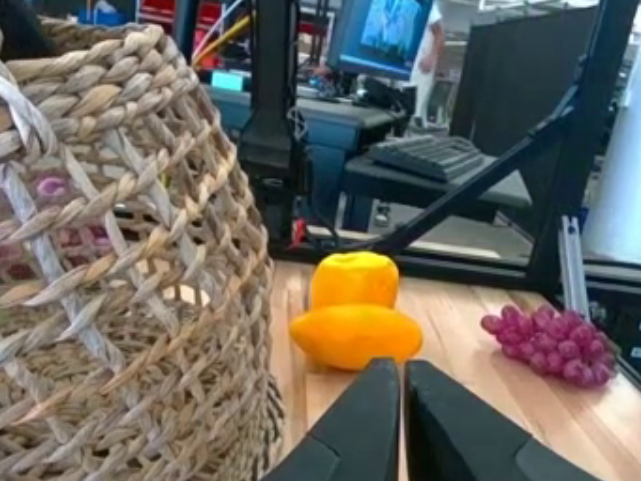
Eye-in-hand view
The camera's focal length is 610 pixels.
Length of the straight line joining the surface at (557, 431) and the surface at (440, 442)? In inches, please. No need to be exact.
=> 14 inches
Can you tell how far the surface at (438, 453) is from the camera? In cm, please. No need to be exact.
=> 8 centimetres
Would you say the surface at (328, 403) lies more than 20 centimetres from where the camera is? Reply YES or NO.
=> YES
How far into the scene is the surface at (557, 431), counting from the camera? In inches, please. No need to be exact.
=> 15 inches
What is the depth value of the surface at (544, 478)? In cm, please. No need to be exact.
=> 6 centimetres
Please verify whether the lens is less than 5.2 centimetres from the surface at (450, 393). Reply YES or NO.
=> NO
